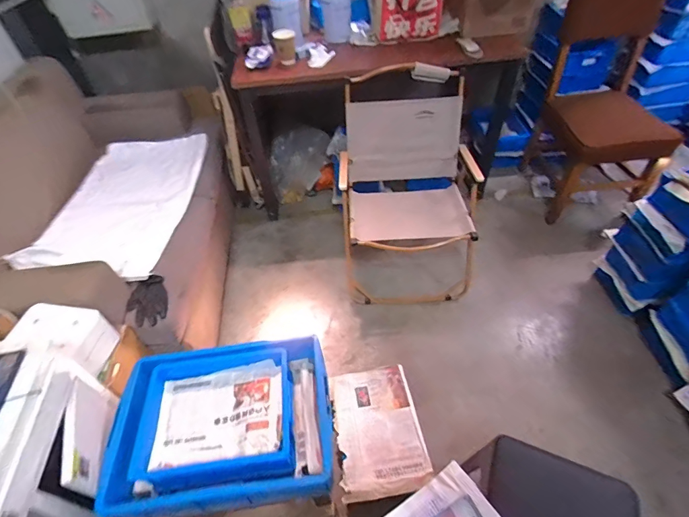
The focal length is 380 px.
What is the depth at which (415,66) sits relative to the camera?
4.621ft

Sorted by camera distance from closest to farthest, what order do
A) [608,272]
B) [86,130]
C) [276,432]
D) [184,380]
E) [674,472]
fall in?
[276,432] → [184,380] → [674,472] → [608,272] → [86,130]

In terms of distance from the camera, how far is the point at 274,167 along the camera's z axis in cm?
209.8

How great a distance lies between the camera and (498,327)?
63.67 inches

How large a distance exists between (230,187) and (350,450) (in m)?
1.297

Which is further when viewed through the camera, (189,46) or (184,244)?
(189,46)

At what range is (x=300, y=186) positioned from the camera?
6.937 feet

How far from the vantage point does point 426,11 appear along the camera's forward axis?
1418 mm

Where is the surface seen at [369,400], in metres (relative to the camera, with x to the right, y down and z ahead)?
(0.082, 0.476, 1.307)

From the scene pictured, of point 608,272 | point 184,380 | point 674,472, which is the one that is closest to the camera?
point 184,380

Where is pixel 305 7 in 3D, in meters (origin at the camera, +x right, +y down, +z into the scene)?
(-0.175, -1.101, 1.622)

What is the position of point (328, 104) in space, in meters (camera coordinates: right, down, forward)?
(-0.081, -0.726, 1.766)

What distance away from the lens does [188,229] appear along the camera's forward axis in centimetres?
143.3

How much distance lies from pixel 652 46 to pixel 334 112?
143.8cm

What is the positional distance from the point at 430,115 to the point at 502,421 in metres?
1.127

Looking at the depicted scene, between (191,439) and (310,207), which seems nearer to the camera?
(191,439)

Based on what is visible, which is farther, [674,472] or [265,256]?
[265,256]

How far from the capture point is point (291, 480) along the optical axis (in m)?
0.845

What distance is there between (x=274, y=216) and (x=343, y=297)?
71.2cm

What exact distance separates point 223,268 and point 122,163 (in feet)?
2.249

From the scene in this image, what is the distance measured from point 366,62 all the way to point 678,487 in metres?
1.782

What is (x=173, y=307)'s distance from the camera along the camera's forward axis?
3.948ft

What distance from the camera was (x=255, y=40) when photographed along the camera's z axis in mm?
1594
